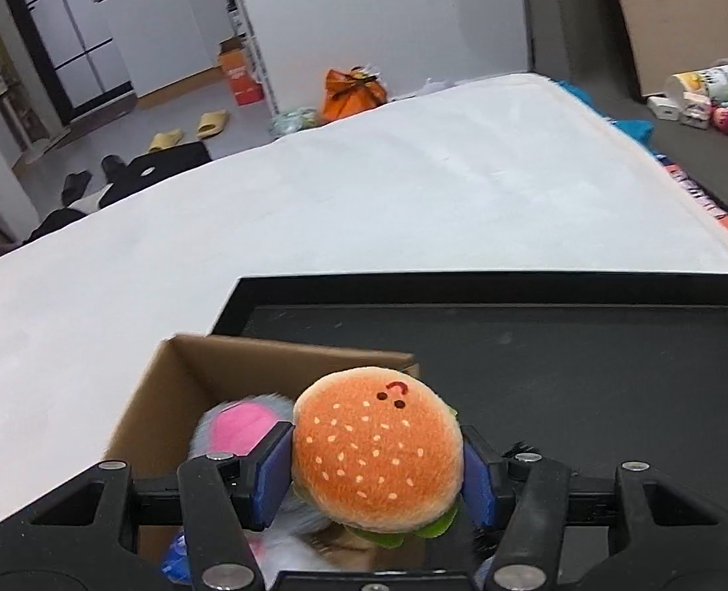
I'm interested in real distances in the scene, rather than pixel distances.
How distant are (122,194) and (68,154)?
5.250 ft

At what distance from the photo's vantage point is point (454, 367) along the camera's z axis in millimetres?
325

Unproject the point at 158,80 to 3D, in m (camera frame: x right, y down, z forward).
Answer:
(-1.117, -1.172, 2.358)

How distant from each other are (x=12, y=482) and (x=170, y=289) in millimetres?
248

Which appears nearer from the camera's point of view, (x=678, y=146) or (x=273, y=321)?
(x=273, y=321)

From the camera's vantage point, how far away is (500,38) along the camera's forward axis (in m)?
1.462

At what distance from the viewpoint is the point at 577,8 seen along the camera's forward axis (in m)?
0.599

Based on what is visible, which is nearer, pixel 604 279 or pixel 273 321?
pixel 604 279

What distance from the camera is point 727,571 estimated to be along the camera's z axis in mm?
46

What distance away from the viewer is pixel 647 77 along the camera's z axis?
1.959 ft

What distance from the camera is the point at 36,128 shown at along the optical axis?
2.574m

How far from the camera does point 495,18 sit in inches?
55.57

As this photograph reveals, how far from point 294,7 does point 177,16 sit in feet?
4.177

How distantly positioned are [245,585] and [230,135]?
1912 millimetres

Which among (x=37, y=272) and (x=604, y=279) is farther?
(x=37, y=272)

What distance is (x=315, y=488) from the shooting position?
0.382 feet

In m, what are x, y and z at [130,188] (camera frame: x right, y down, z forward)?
(-0.611, -0.284, 1.184)

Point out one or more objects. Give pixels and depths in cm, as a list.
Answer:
- tray [628, 355]: 29.7 cm
- plush hamburger [379, 457]: 11.2 cm
- cardboard box [242, 360]: 25.9 cm
